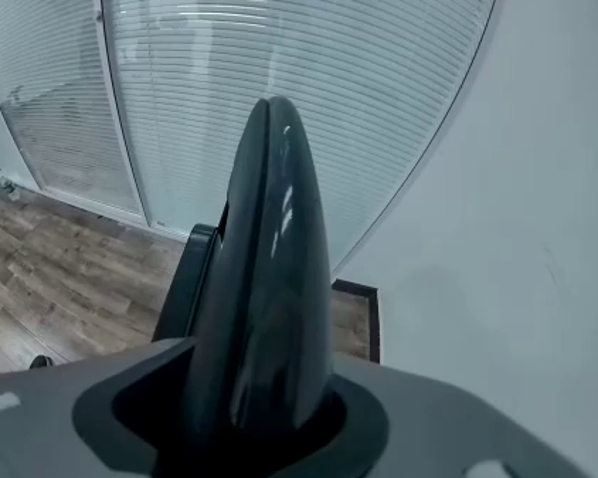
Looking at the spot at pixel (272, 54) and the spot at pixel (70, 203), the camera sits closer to the spot at pixel (272, 54).
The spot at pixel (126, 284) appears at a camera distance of 84.6 centimeters.
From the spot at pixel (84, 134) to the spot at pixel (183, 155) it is 55.1 centimeters.
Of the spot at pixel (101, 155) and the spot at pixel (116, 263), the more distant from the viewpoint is the spot at pixel (116, 263).
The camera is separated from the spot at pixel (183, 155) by 72.2 centimeters.
